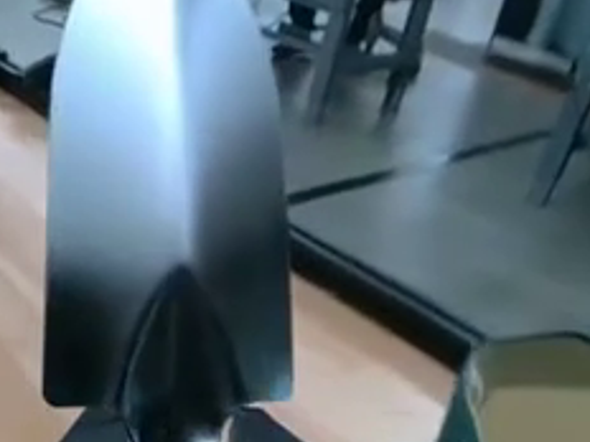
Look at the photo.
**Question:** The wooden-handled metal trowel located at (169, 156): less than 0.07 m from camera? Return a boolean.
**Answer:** false

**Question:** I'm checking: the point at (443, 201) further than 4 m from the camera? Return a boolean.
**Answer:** false

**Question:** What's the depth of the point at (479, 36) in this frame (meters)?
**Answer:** 4.90

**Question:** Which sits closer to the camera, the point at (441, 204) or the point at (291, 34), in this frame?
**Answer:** point at (441, 204)

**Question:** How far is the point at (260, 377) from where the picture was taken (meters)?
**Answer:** 0.10

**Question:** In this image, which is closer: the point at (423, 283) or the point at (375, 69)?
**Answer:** point at (423, 283)

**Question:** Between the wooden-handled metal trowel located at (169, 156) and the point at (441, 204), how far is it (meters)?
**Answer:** 3.00

